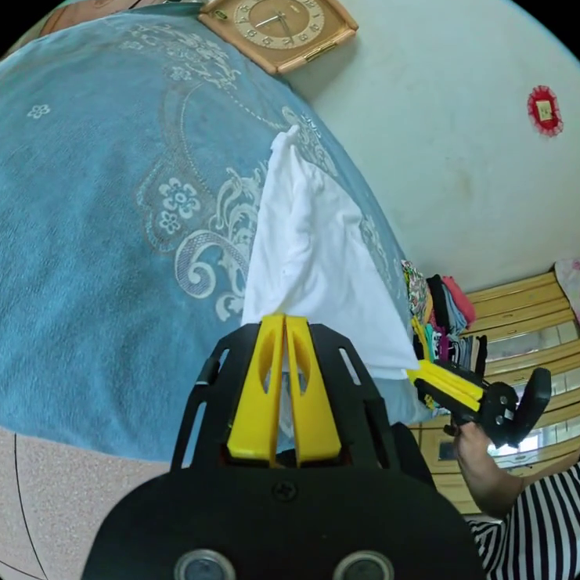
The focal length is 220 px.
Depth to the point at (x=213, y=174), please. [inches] 10.1 in
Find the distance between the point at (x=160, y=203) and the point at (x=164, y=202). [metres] 0.005 m
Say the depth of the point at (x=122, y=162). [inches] 6.2 in
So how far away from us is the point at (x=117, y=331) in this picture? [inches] 4.9 in
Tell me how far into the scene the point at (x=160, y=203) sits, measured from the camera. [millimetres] 186 mm
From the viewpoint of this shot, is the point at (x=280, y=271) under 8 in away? no
